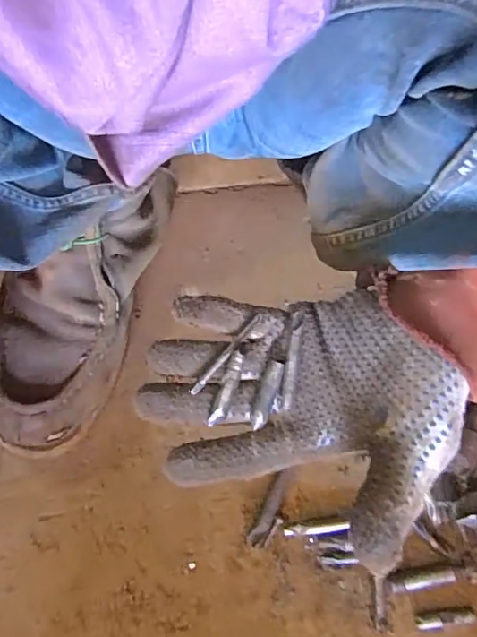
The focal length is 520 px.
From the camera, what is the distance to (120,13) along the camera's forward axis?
16.1cm

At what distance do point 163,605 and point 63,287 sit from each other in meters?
0.248

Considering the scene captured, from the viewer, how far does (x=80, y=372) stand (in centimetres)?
40.2

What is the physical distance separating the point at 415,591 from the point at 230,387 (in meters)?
0.223

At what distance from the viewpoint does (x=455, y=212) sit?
27.5 cm

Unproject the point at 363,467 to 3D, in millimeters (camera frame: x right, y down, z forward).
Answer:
(101, 120, 422)

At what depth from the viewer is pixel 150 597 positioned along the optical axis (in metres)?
0.386

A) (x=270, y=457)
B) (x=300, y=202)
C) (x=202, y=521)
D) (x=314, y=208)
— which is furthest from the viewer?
(x=300, y=202)

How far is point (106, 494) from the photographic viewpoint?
42.0 cm

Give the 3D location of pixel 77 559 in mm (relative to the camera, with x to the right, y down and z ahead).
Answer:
(-124, 185, 403)

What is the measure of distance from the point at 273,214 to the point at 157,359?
0.818 ft

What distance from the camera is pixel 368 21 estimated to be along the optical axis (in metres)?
0.170

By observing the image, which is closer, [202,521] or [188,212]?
[202,521]

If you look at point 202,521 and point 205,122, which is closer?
point 205,122

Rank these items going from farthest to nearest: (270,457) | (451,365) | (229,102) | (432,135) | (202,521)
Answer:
1. (202,521)
2. (270,457)
3. (451,365)
4. (229,102)
5. (432,135)

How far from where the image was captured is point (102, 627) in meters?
0.380

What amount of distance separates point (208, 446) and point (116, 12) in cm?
22.1

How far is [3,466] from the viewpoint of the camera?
434mm

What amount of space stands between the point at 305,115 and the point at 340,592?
1.084 ft

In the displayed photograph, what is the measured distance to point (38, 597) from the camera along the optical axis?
392 mm

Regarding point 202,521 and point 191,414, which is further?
point 202,521

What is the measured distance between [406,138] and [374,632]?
33.7 cm

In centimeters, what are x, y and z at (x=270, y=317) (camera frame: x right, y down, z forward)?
(2.0, -0.1, 31.7)
